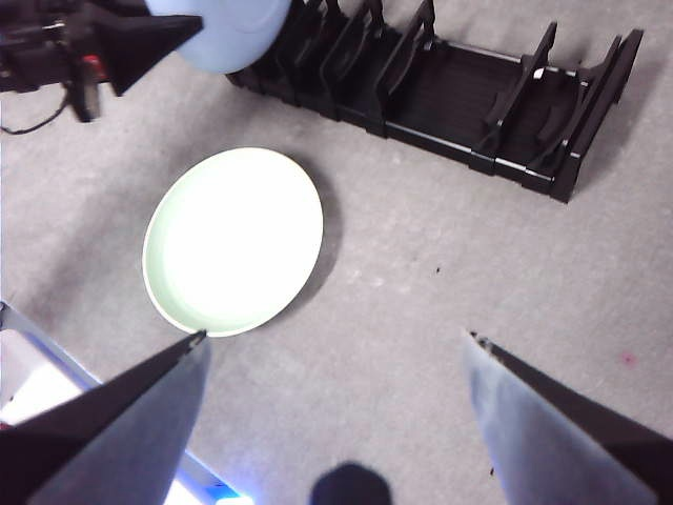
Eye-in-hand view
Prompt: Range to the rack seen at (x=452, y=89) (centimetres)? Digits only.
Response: 46.9

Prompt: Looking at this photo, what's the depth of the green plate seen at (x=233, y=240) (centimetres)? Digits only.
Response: 50.0

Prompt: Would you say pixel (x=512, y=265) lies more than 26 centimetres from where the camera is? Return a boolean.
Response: True

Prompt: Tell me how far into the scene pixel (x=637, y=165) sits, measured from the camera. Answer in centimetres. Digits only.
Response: 40.0

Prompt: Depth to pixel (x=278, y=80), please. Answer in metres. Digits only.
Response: 0.518

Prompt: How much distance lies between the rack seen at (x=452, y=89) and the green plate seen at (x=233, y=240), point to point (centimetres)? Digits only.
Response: 26.9

